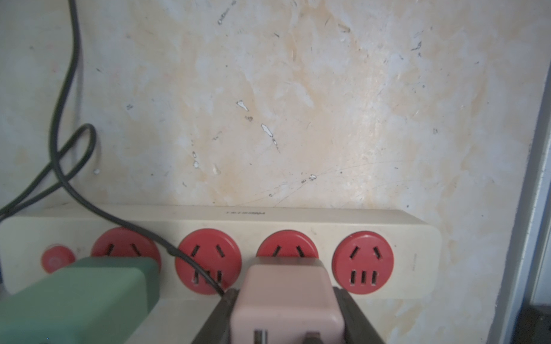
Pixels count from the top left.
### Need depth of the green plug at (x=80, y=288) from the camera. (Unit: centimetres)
8 cm

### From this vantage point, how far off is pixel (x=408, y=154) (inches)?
5 in

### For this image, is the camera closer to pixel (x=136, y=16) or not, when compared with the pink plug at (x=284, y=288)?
No

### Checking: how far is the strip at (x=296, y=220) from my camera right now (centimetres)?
11 cm

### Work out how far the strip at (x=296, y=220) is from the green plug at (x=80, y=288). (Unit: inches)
4 in

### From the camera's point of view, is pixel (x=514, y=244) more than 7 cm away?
Yes

